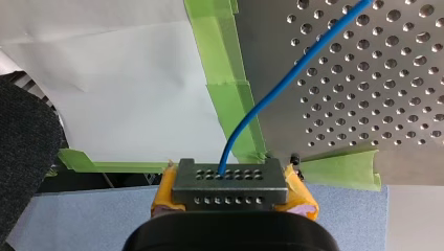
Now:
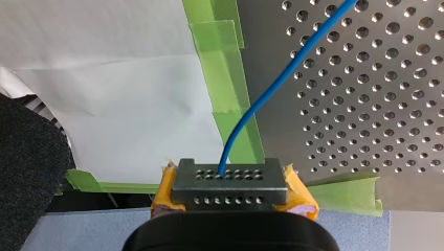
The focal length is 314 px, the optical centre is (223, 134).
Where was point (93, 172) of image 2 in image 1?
[86, 151]
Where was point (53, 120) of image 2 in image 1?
[44, 98]
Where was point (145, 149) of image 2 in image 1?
[138, 125]
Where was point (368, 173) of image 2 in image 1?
[366, 146]
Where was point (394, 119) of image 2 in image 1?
[394, 88]
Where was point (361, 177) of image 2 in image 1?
[360, 150]
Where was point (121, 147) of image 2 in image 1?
[114, 125]
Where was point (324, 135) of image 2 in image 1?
[321, 107]
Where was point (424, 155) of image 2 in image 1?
[425, 126]
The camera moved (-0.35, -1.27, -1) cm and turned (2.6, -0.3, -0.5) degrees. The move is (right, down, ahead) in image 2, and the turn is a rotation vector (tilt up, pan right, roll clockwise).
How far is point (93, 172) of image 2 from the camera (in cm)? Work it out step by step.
Match in image 1: (86, 151)
Lens distortion: small
Without the rotation = (86, 151) rotated by (-2.6, 0.3, 0.5) degrees = (87, 164)
Shift in y = 164 - 172 = -8 px, too small to triangulate
Estimated depth ≈ 48.4 cm
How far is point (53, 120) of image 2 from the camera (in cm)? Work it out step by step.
Match in image 1: (44, 98)
Lens distortion: small
Without the rotation = (44, 98) rotated by (-2.6, 0.3, 0.5) degrees = (47, 111)
Shift in y = 111 - 120 = -9 px, too small to triangulate
Estimated depth ≈ 45.3 cm
